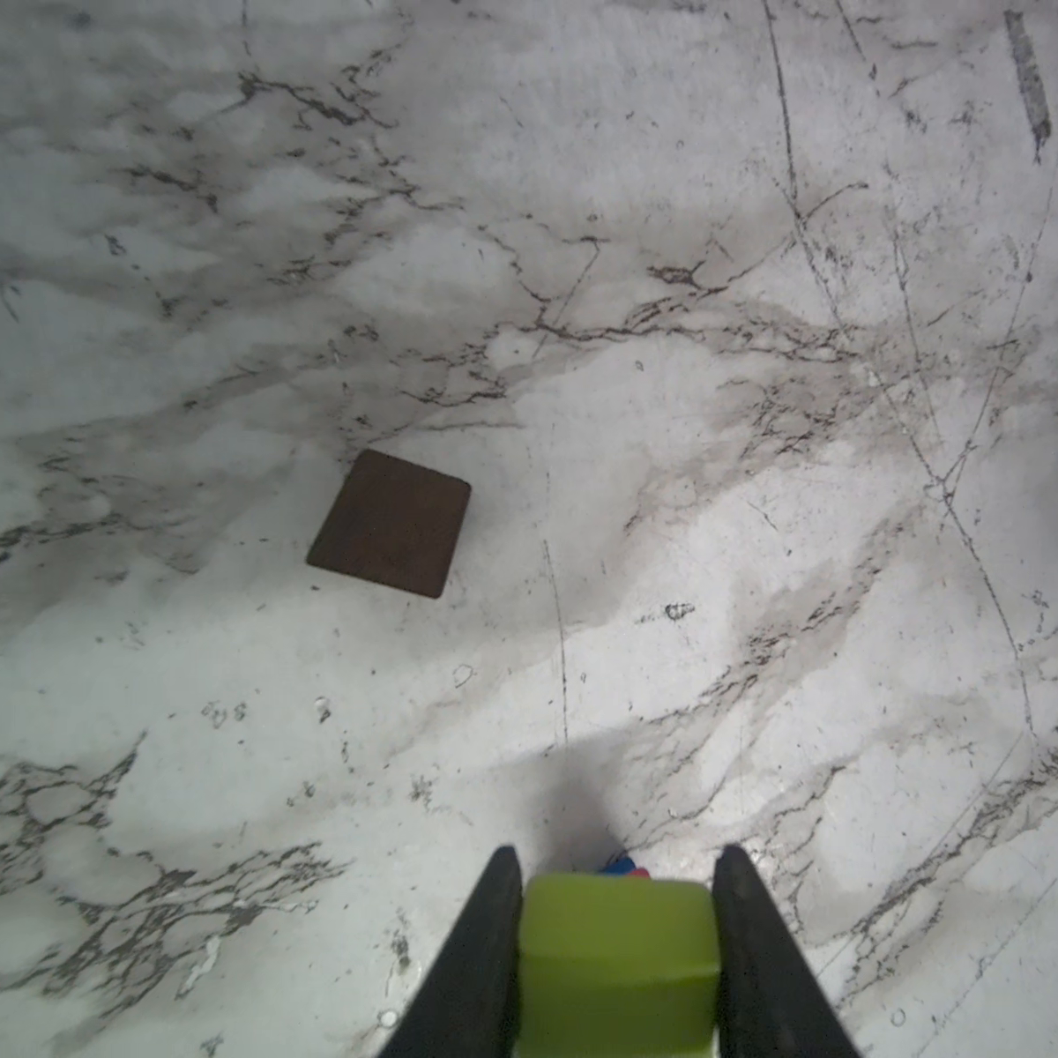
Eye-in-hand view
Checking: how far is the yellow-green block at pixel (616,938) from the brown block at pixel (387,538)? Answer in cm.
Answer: 9.6 cm.
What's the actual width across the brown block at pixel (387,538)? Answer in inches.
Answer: 1.2 in.
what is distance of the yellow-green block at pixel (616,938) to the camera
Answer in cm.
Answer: 7.4 cm.
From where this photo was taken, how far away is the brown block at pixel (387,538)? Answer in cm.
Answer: 13.9 cm.
